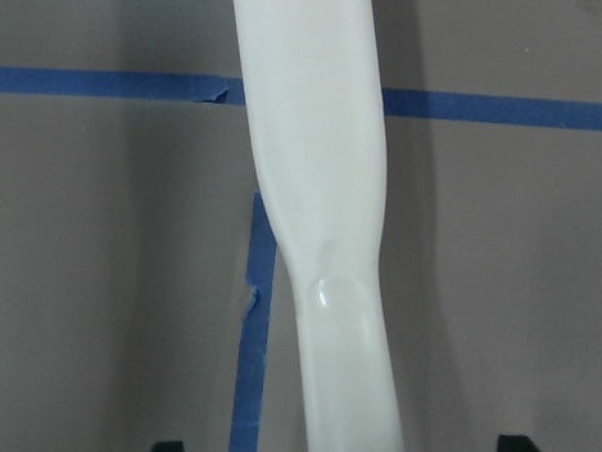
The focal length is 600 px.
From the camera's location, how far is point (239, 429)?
0.209 meters

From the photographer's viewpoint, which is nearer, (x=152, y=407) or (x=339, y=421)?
(x=339, y=421)

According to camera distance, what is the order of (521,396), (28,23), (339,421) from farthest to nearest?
(28,23)
(521,396)
(339,421)

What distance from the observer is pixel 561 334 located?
0.206 meters

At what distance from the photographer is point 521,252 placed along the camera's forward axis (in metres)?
0.210

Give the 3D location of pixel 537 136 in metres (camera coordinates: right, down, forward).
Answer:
(0.084, -0.032, 0.214)

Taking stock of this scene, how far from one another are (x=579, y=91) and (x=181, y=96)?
0.144 metres

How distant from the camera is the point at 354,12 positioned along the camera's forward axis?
171mm

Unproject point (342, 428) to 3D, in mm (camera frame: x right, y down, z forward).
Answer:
(11, 54, 158)

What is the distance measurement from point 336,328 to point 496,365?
0.076 meters

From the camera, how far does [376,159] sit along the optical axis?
170 mm

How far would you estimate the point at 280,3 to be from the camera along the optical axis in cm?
16.9

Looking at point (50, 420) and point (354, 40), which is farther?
point (50, 420)

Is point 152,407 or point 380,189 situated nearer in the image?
point 380,189

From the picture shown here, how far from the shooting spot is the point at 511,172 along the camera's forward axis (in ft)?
0.701

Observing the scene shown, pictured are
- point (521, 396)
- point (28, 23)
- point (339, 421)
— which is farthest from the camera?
point (28, 23)

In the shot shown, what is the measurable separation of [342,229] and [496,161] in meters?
0.079

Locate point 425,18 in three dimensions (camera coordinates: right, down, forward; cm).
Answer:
(4.5, -7.6, 22.1)

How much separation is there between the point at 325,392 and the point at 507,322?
3.22 inches

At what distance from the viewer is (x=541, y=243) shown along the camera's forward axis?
21.0cm

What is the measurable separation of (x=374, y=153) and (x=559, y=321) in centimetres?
9.5

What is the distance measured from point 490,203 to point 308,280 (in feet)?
0.276

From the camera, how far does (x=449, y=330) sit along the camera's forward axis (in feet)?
0.685
